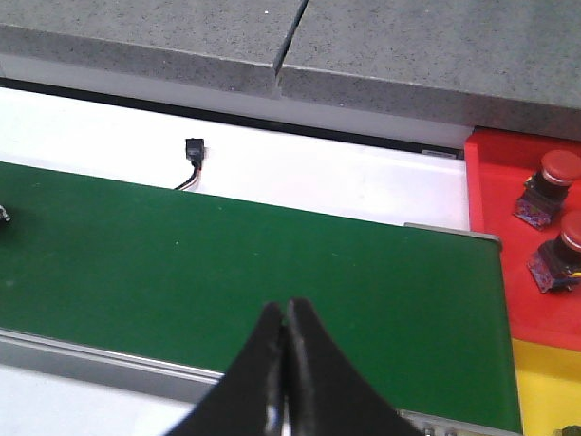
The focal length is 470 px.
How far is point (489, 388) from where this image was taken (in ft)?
0.996

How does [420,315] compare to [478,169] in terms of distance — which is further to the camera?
[478,169]

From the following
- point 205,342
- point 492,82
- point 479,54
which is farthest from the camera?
point 479,54

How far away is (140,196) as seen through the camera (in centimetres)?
39.6

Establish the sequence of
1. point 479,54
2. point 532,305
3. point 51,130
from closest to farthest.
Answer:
point 532,305, point 479,54, point 51,130

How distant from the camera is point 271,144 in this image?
0.545 m

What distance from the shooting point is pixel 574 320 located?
0.410 metres

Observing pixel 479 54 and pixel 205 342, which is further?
pixel 479 54

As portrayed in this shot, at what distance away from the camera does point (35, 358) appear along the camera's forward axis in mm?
339

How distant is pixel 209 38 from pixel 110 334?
0.339 m

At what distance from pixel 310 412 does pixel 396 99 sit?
0.455 metres

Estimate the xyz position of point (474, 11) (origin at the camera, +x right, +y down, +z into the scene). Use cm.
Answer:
(22.3, -25.1, 57.3)

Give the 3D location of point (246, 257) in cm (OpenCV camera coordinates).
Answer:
(-3.4, 3.1, 36.2)

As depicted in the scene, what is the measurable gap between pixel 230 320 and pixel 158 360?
0.053 m

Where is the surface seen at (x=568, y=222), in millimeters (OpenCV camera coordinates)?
(224, 4, 385)

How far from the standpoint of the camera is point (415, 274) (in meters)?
0.357

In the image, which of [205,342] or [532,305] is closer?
[205,342]

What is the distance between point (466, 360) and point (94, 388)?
0.895 ft

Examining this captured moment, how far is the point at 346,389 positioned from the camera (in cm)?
7.5

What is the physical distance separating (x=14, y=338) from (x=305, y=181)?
303 mm

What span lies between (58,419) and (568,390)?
38.6cm

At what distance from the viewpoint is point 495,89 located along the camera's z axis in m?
0.468

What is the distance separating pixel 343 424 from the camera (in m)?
0.065
